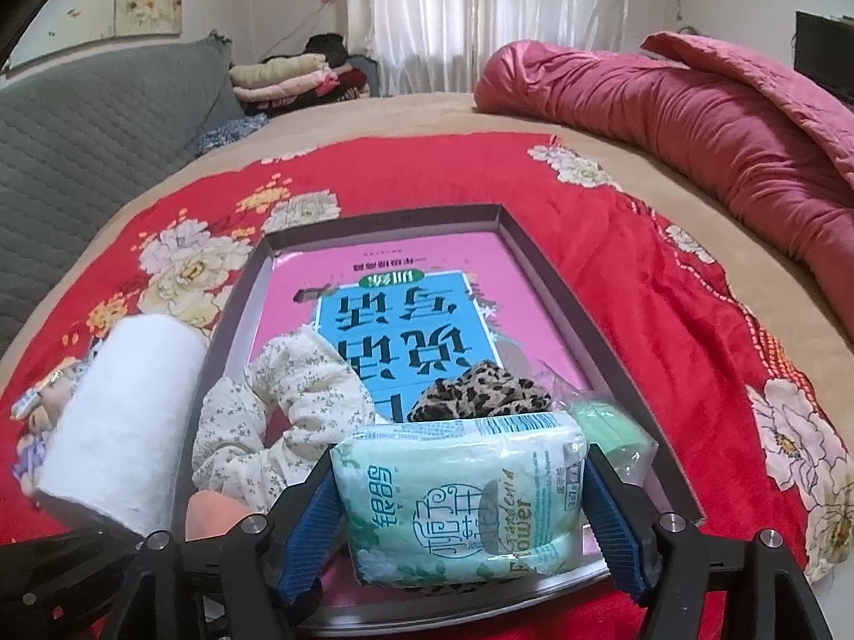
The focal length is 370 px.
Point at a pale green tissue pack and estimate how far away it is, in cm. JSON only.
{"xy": [464, 495], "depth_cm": 9.6}
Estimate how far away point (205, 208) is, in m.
0.455
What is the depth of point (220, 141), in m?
0.987
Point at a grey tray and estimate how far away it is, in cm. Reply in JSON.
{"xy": [535, 261], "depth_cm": 26.9}
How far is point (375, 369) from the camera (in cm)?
21.2
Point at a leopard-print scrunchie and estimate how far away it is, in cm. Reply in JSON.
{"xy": [479, 394], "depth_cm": 16.9}
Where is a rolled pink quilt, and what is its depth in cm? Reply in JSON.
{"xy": [739, 142], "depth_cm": 37.8}
